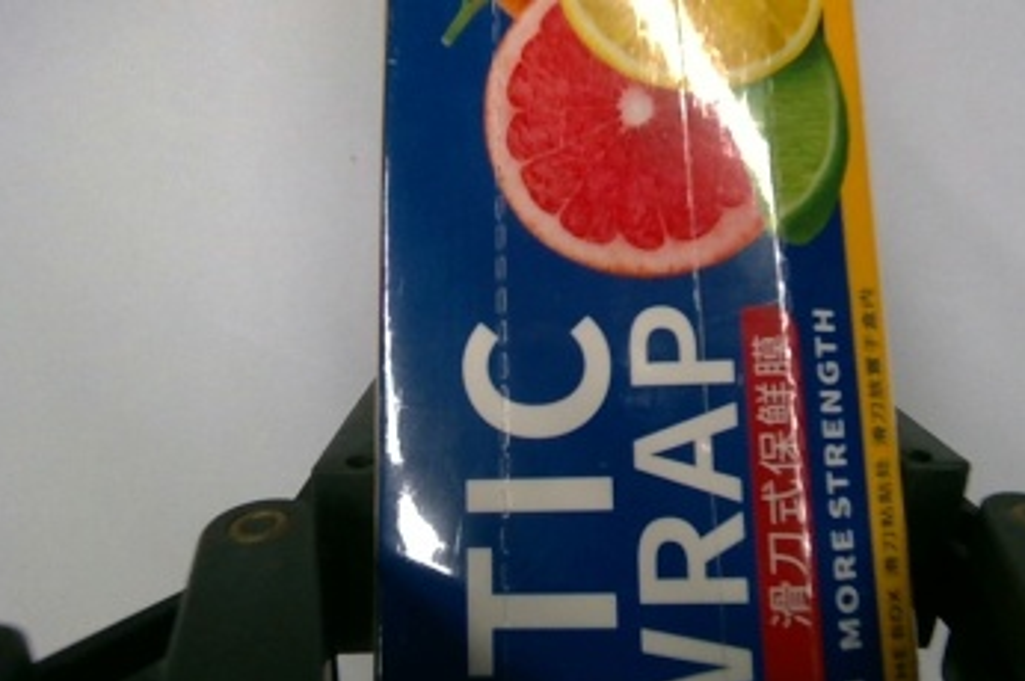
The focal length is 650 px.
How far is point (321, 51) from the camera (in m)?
0.130
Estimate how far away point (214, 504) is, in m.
0.118
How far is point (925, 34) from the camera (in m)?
0.131
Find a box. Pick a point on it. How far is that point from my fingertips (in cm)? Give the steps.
Where the fingertips would meet: at (600, 392), depth ≈ 11.2 cm
Box: at (644, 549), depth ≈ 5.3 cm
Ahead = object depth - fingertip depth = 5.3 - 11.2 = -5.9 cm
Right of the fingertips ≈ -0.1 cm
Down from the fingertips ≈ 0.9 cm
Total distance = √(ahead² + right² + down²) = √((-5.9)² + (-0.1)² + 0.9²) = 6.0 cm
